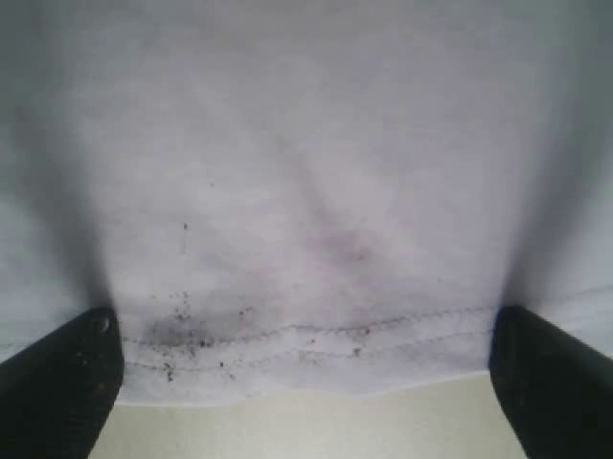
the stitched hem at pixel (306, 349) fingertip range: 0.5 cm.
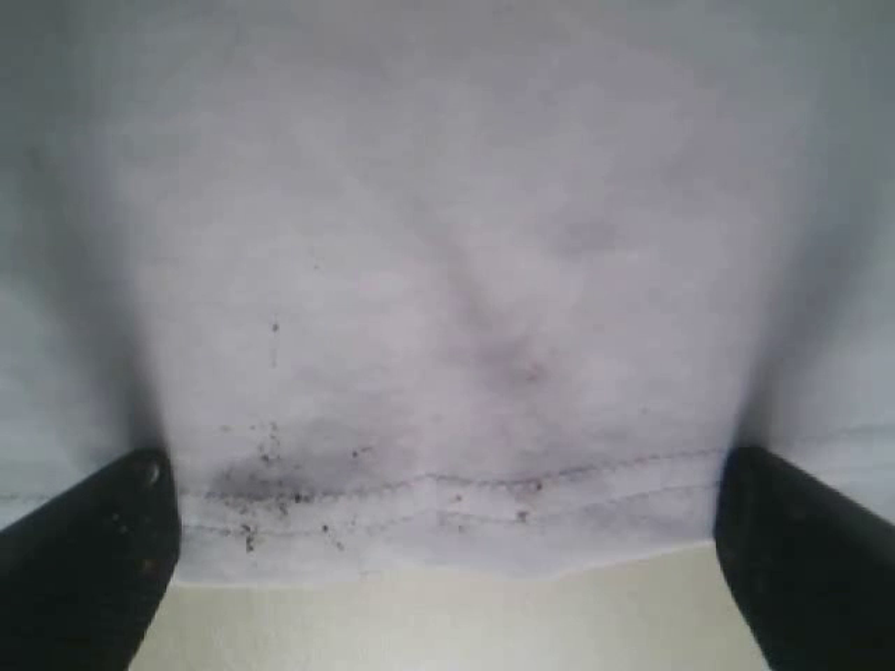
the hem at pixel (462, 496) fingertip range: 0.3 cm.
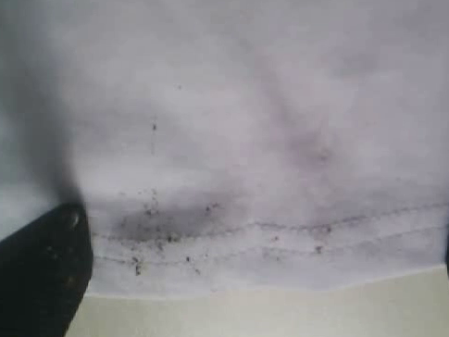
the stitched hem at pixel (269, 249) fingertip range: 0.6 cm.
